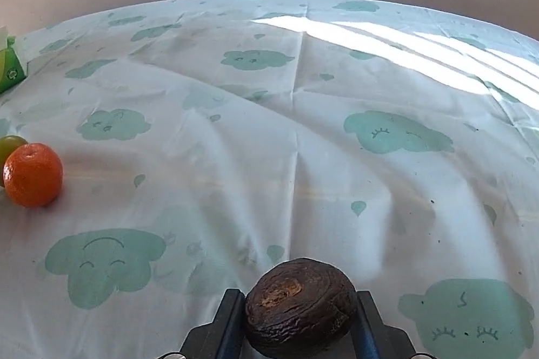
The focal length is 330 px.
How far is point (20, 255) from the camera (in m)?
0.138
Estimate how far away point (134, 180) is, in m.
0.174
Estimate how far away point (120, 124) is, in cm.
21.1
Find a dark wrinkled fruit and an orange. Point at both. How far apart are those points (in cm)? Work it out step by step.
Dark wrinkled fruit: at (301, 306), depth ≈ 9.9 cm
Orange: at (34, 167), depth ≈ 14.3 cm
Gap across the image ≈ 15.8 cm
Depth gap = 14.3 - 9.9 = 4.4 cm
Straight-line distance = √(gap across the image² + depth gap²) = √(15.8² + 4.4²) = 16.4 cm
